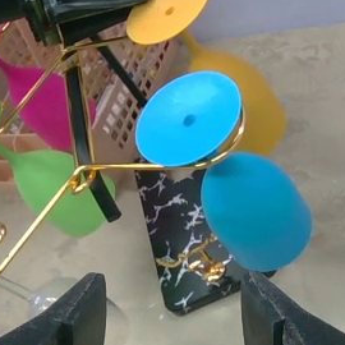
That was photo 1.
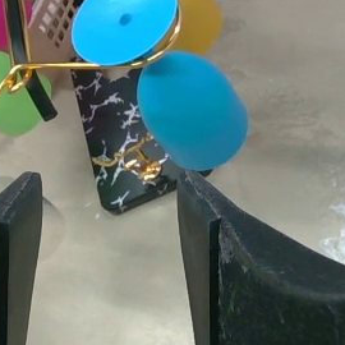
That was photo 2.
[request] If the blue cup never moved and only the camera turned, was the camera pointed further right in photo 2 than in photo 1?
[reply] yes
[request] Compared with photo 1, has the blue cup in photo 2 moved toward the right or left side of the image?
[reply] left
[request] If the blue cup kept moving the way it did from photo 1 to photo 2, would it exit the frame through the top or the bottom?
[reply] the top
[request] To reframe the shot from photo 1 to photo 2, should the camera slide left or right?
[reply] right
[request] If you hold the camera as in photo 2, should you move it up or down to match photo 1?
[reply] up
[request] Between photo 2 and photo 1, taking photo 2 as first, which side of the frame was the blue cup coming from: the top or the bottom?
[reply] the top
